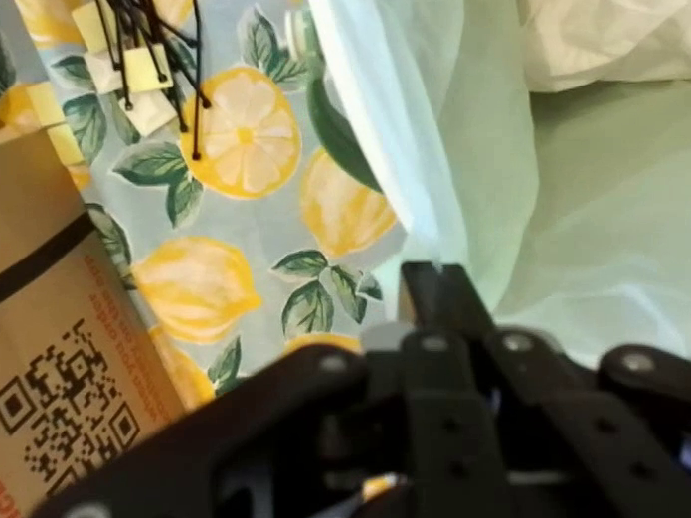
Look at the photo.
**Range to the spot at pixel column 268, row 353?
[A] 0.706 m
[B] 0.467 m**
B

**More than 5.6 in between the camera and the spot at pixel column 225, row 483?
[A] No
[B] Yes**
A

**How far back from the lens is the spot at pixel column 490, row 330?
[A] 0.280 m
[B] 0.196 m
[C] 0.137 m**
C

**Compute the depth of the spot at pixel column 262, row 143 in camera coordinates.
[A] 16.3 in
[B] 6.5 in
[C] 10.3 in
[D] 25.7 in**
A

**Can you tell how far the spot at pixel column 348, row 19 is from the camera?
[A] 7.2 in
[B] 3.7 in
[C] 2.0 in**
A

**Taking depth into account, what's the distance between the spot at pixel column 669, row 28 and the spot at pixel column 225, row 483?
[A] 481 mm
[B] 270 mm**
B

